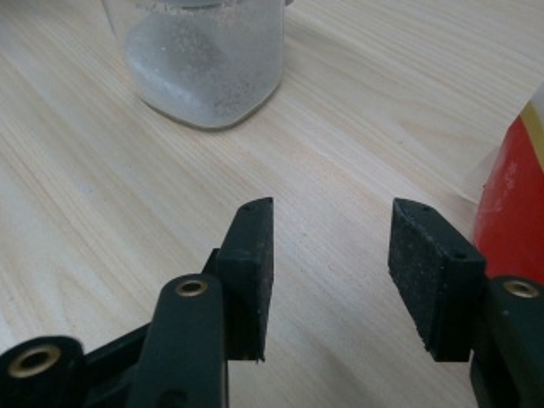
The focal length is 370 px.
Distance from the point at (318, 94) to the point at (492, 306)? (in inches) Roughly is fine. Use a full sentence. The distance from the point at (492, 306) to the point at (318, 94) is 7 inches.
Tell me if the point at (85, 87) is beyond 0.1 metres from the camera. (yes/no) Yes
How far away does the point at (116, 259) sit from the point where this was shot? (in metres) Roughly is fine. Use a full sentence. Seen from the camera, the point at (116, 259) lies at a depth of 0.16 metres.
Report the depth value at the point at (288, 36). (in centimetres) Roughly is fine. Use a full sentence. The point at (288, 36) sits 25 centimetres from the camera.
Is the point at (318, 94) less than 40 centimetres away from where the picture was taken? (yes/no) Yes
